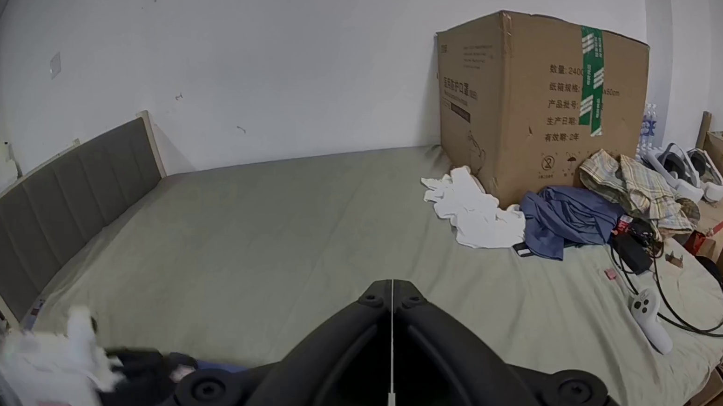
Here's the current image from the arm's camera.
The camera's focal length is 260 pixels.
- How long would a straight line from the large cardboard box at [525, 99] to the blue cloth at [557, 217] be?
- roughly 27.6 cm
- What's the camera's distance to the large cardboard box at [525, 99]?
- roughly 52.7 cm
